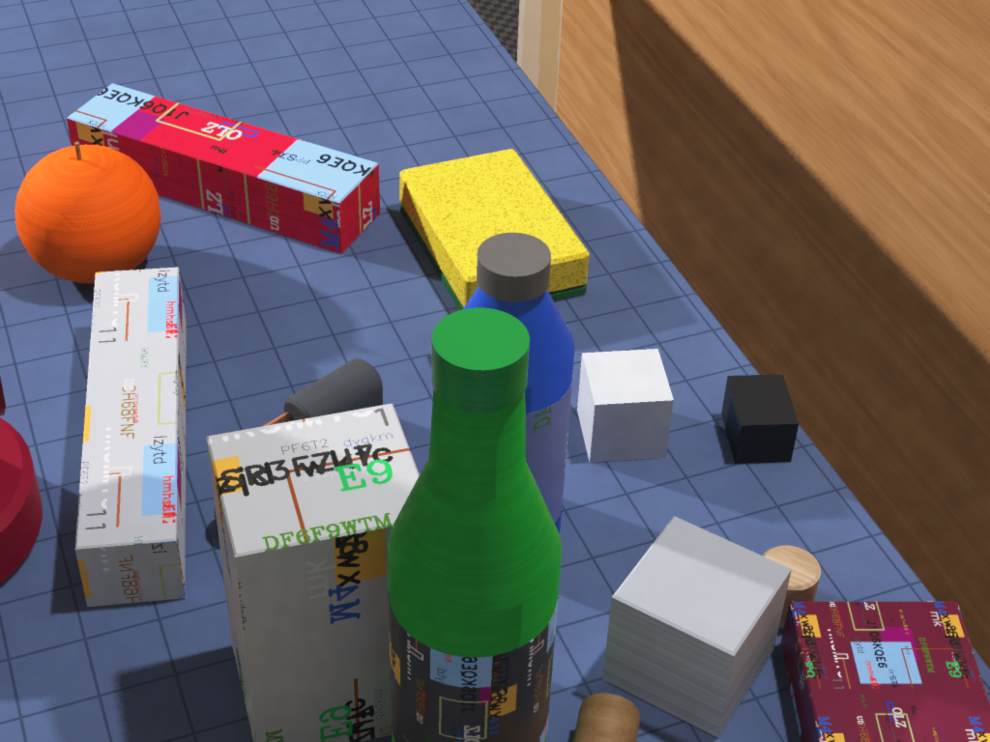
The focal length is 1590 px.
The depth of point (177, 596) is 70 cm.
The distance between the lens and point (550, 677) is 58 cm.
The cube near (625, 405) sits 76 cm from the camera.
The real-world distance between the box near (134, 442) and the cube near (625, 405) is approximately 23 cm.
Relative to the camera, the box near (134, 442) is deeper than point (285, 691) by 11 cm.
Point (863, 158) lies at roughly 118 cm from the camera.
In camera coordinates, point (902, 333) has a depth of 118 cm.
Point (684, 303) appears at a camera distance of 88 cm.
